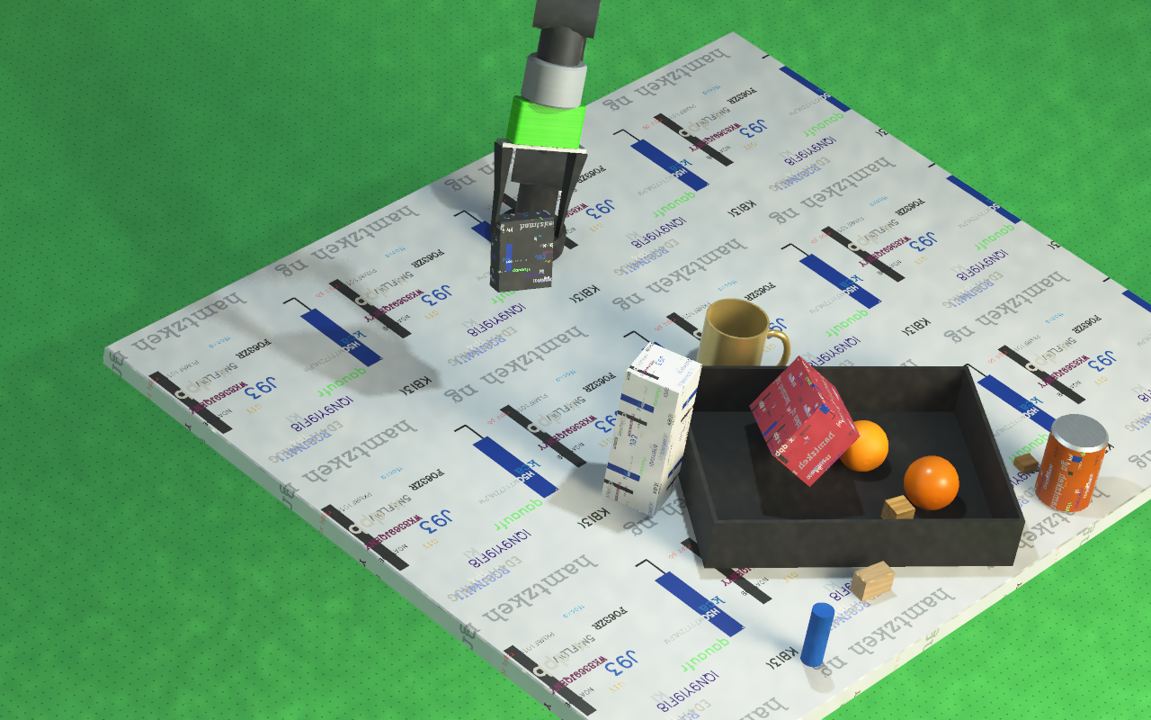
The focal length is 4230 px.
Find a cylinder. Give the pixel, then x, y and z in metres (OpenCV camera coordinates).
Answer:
[817,634], at (0.291, 0.330, 5.082)

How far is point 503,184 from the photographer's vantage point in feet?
17.085

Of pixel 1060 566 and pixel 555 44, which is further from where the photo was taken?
pixel 1060 566

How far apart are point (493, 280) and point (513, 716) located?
0.916 metres

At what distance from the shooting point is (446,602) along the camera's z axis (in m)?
5.110

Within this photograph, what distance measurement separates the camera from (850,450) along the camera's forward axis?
17.617ft

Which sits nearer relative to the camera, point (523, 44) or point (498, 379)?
point (498, 379)

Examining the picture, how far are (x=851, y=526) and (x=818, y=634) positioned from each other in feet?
0.635

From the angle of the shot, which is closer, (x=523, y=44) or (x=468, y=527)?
(x=468, y=527)

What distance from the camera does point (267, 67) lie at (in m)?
7.072

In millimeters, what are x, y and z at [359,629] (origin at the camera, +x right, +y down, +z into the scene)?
(-309, 385, 6046)

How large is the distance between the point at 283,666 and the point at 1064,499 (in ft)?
3.968

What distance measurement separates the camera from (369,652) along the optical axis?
6.013 metres

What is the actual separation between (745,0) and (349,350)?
7.082 feet

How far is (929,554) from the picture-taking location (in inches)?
207.74

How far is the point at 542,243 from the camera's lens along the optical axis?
5.251m

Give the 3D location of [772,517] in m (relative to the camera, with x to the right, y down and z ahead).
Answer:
(0.248, 0.198, 5.314)

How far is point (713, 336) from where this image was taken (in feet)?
17.780
